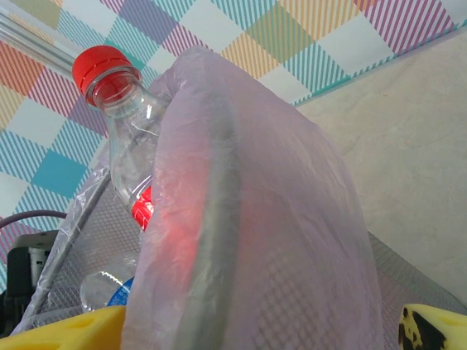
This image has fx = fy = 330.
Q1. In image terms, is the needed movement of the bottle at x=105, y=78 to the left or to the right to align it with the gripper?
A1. right

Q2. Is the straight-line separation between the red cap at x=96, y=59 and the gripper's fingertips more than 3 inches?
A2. yes

